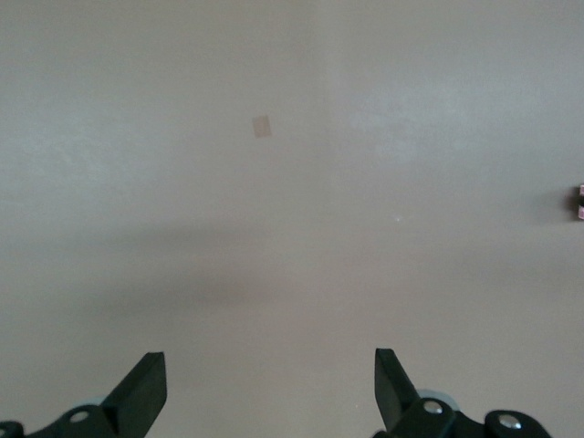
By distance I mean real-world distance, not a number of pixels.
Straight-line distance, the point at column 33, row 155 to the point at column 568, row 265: 837 millimeters.
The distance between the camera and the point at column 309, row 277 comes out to 552 millimeters.
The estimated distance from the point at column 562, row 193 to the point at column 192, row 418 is 690 millimeters.
